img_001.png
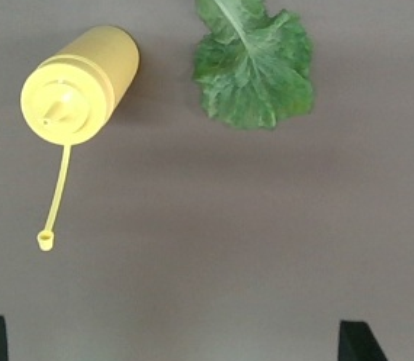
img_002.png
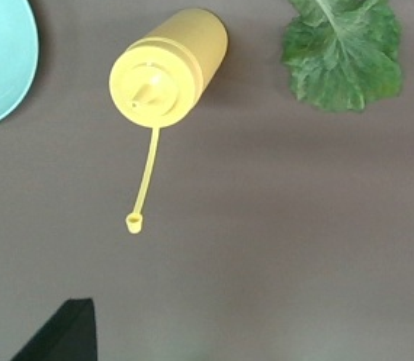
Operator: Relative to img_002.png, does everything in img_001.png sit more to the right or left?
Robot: Left
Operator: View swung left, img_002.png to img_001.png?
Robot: No
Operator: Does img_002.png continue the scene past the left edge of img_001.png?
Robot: Yes
